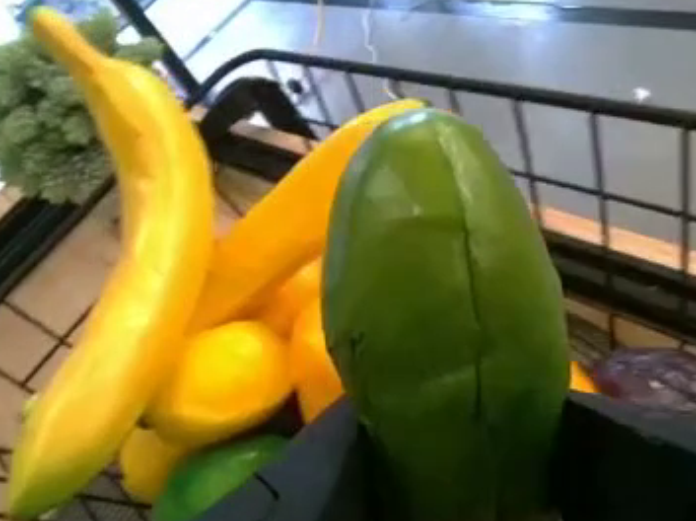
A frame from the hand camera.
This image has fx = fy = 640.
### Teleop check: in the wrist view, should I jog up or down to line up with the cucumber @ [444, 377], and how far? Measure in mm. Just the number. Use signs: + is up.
+18

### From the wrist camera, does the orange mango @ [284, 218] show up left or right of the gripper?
left

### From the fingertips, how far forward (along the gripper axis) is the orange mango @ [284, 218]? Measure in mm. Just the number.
170

